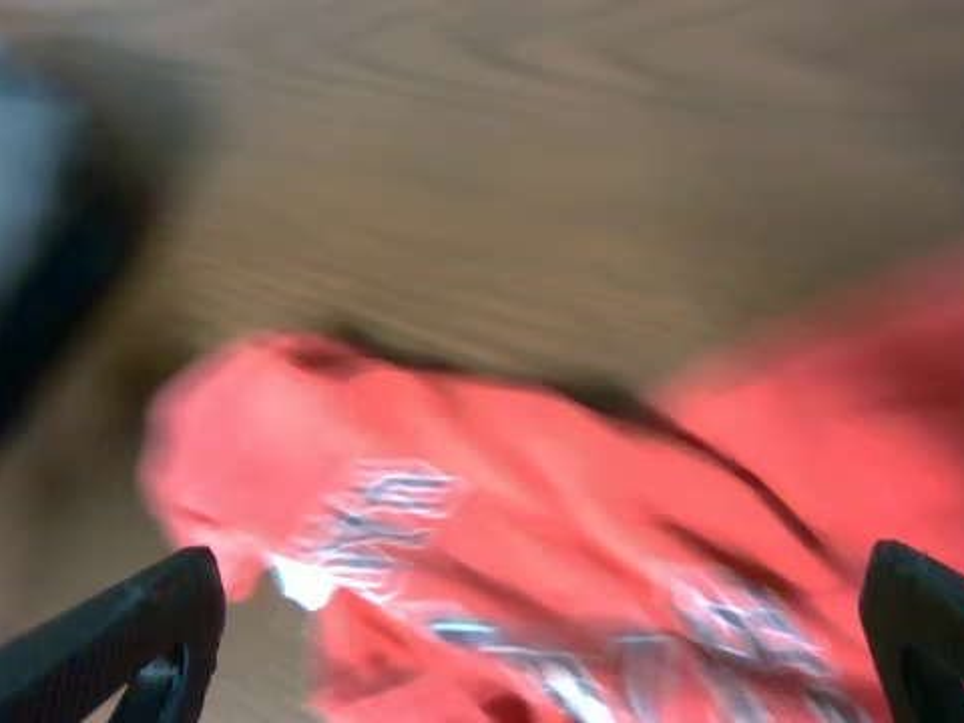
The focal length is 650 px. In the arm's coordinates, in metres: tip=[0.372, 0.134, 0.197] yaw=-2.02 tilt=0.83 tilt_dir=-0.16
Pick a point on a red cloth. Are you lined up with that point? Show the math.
Red cloth: at (571, 573)
Going straight down, the gripper lands at: (679, 601)
Gap right in the image ≈ -0.047 m
Gap up in the image ≈ 0.012 m
Image right, in the arm's axes = (cos(yaw), sin(yaw)) = (cos(-2.02), sin(-2.02)) = (-0.434, -0.901)
Image up, in the arm's axes = (-sin(yaw), cos(yaw)) = (0.901, -0.434)
Move = gap right · image right + gap up · image up = -0.047 · (-0.434, -0.901) + 0.012 · (0.901, -0.434) = (0.031, 0.037) m
Goal = tip + move = (0.372, 0.134) + (0.031, 0.037) = (0.403, 0.171) m
Length of the move = √(0.031² + 0.037²) = 0.048 m
Lined up (within 0.02 m)? 0.048 ≥ 0.02, so no
